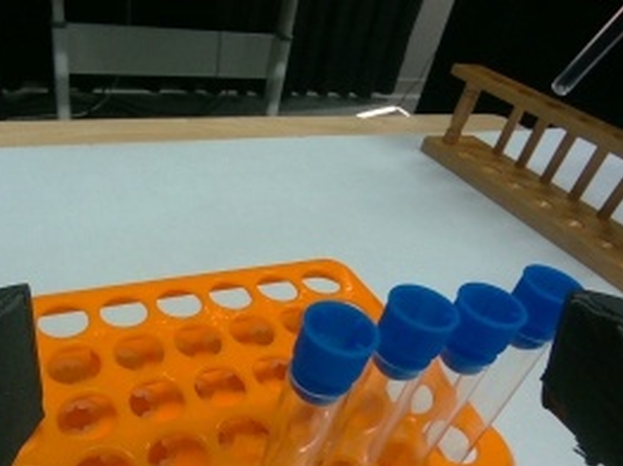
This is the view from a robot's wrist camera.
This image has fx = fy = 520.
Operator: How long is the blue cap at 419,322 from one end to the other (centimeters)? Round it.
Robot: 2
Operator: Could you work out the distance between the blue cap at 419,322 and the wooden rack at 621,250 (centimeters)? Round it.
Robot: 37
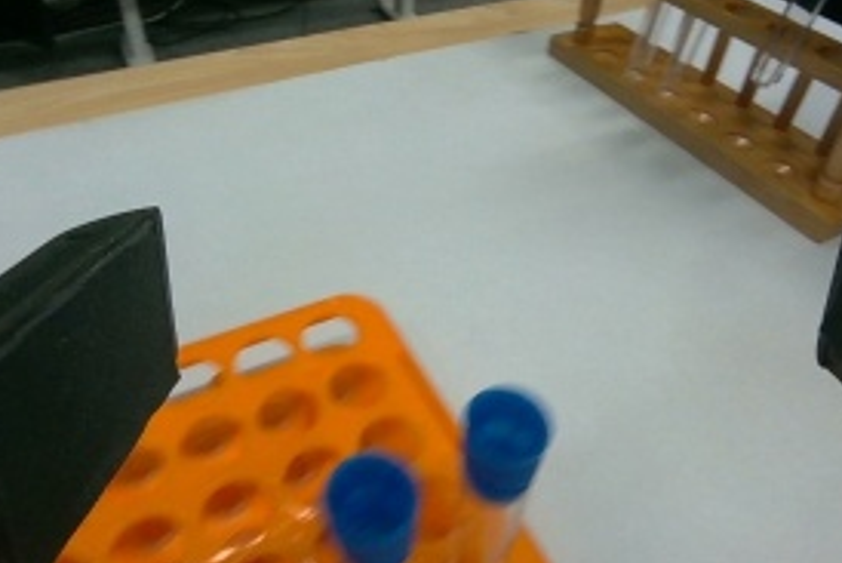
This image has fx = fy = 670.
Operator: Could you work out the distance between the blue cap at 508,429 and the wooden rack at 797,170 (centimeters)? Round it.
Robot: 33
